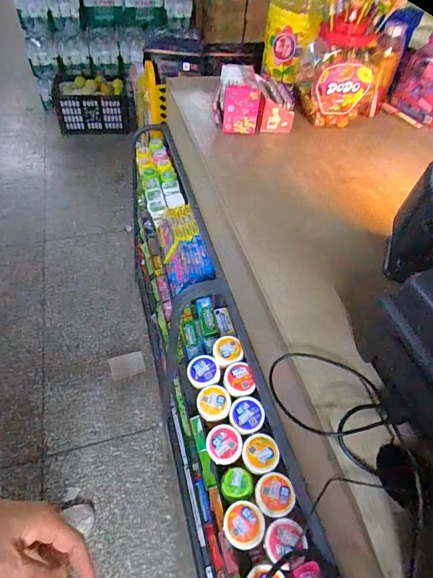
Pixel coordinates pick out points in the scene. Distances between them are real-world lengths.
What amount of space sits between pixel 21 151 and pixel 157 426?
1.823m

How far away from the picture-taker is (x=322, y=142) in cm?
81.2

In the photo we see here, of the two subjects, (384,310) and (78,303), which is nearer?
(384,310)

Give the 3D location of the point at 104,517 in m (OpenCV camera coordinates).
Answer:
(-0.335, 0.679, 1.100)

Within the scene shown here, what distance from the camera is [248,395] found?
0.596 meters

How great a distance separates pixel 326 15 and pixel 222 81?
0.743ft

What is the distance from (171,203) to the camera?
881mm

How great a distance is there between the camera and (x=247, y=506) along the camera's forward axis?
0.504 meters

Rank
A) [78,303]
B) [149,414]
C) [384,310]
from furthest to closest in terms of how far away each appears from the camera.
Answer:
[78,303]
[149,414]
[384,310]

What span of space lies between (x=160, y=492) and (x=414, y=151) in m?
1.154

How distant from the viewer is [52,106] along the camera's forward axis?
234.2cm

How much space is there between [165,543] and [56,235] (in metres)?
1.399

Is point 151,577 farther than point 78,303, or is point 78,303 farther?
point 78,303

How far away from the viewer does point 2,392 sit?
1312 millimetres

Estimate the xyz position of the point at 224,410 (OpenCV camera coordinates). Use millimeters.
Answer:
(12, 192, 582)

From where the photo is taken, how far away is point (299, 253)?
1.935 ft

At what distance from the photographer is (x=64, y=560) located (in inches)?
13.51

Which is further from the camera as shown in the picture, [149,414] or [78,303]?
[78,303]

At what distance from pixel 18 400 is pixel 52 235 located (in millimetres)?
831

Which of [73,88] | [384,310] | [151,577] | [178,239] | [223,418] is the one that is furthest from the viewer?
[73,88]

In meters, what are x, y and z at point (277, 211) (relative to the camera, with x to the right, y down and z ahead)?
(0.109, -0.138, 0.658)

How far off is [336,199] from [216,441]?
0.472 m

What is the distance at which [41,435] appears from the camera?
122.8 centimetres
